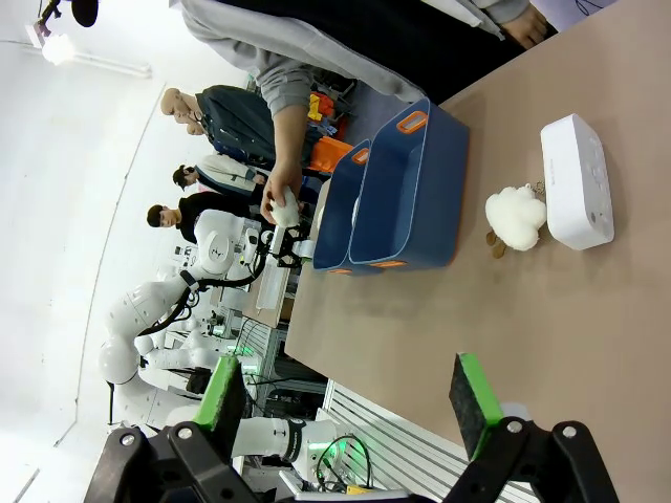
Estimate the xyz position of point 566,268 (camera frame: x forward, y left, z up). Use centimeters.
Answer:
(37.0, -25.6, -1.1)

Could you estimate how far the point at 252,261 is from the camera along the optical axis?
1.04 metres

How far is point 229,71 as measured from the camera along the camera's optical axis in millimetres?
4133

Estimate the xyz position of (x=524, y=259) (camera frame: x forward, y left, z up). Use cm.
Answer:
(43.3, -23.4, -0.1)

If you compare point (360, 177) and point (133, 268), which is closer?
point (360, 177)

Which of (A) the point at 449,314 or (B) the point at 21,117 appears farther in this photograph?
(B) the point at 21,117

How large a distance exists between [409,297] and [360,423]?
0.51 m

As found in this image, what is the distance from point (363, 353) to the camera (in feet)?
2.44

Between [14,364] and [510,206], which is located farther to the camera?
[14,364]

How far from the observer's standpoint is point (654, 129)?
28.0 centimetres

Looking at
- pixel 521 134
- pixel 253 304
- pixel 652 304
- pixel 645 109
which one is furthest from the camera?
pixel 253 304

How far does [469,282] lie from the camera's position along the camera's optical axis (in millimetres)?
519

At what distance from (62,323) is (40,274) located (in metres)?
0.65

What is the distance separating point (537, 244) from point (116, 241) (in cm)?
463.6

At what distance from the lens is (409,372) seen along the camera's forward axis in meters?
0.59

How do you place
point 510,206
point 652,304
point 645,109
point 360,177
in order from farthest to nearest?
point 360,177 → point 510,206 → point 645,109 → point 652,304

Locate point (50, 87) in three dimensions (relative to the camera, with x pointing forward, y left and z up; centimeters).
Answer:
(347.2, 359.3, 215.9)

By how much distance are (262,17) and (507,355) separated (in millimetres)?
700

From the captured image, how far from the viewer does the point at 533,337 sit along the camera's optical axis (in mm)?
390

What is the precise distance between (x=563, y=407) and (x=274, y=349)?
1977 mm

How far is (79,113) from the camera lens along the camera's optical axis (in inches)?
145.88

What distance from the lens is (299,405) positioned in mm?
2818

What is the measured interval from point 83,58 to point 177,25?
1.37 meters
